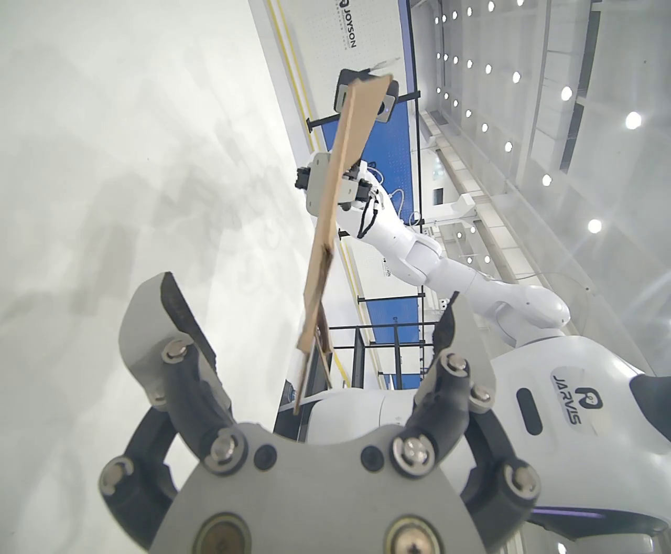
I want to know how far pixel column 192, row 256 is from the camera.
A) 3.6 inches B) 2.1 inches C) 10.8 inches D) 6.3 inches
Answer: C
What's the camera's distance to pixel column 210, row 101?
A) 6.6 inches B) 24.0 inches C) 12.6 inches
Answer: C
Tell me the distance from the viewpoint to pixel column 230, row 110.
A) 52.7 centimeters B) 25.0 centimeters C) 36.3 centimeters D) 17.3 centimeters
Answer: C
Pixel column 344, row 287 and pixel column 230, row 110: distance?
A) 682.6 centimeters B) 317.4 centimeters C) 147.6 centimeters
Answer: B
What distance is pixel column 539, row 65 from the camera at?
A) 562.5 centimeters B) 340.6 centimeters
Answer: B
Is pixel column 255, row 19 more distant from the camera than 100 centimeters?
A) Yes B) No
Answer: A
